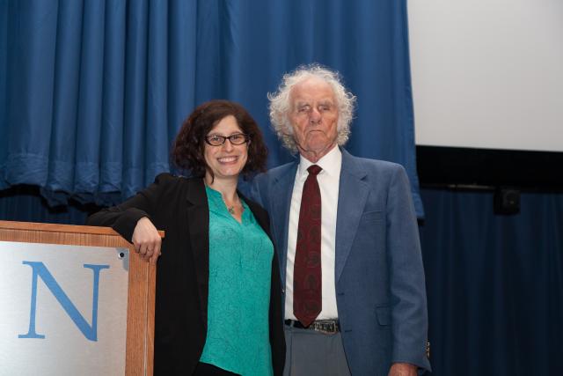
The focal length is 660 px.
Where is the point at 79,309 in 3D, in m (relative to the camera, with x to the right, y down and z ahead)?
(-0.47, 0.28, 1.54)

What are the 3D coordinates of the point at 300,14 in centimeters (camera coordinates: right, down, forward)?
(9, -81, 311)

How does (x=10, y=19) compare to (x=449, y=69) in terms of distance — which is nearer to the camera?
(x=10, y=19)

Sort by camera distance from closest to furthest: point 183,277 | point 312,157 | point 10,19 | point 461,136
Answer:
point 183,277 < point 312,157 < point 10,19 < point 461,136

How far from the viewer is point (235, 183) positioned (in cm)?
201

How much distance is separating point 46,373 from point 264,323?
60 centimetres

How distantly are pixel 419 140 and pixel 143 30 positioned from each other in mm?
1377

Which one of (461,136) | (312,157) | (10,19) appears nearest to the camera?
(312,157)

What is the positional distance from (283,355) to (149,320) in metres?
0.47

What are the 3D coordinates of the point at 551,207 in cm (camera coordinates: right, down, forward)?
(153, 11, 376)

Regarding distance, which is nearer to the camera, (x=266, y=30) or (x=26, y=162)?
(x=26, y=162)

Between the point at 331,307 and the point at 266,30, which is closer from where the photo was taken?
the point at 331,307

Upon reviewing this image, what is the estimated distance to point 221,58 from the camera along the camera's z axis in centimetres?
299

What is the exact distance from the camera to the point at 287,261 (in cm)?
210

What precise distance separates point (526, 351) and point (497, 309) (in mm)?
295

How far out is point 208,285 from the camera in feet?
5.76

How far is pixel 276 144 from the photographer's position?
2.95 metres

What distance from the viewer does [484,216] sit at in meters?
3.70

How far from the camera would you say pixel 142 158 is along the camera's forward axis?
110 inches

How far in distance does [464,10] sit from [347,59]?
67cm

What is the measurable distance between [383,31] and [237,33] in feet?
2.32

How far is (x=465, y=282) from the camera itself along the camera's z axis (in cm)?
364

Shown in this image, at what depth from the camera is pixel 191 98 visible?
284 cm
